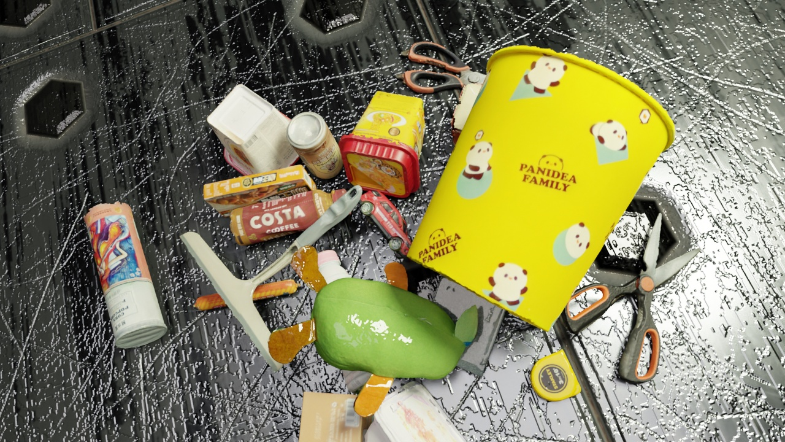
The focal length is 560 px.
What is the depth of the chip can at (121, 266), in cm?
84.4
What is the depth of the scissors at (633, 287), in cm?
72.9
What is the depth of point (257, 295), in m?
0.817
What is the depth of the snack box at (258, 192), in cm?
84.9
